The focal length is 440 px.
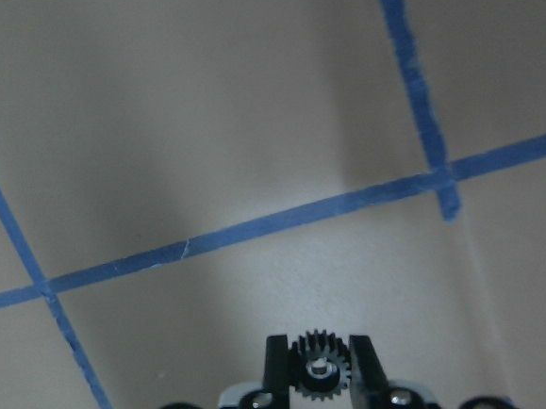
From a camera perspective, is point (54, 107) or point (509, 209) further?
point (54, 107)

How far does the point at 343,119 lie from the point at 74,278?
0.521ft

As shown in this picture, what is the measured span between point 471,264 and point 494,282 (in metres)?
0.01

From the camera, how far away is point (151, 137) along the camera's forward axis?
197mm

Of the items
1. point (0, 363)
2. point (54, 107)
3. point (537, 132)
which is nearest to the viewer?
point (537, 132)

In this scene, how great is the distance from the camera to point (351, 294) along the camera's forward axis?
0.640ft

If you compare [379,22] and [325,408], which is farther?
[325,408]

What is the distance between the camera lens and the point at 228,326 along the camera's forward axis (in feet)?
0.71

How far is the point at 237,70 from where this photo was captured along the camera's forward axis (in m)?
0.18

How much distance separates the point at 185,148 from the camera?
0.638ft

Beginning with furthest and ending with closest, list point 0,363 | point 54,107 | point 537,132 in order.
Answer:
point 0,363
point 54,107
point 537,132

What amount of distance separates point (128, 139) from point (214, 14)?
0.07m

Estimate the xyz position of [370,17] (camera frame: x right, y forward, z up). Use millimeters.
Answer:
(36, 162, 70)

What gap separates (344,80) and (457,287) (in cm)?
9.8

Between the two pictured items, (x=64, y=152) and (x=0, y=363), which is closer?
(x=64, y=152)

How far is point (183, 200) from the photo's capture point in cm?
20.2

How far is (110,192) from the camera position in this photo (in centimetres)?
21.0

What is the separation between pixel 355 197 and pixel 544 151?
0.07 metres

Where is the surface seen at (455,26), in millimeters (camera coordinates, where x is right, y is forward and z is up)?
(66, 156, 64)

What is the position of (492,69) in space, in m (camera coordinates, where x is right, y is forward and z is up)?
(0.080, 0.157, 0.049)

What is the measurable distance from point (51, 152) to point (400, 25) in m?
0.17

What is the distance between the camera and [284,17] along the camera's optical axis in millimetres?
169

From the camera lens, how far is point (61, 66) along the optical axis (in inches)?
7.78
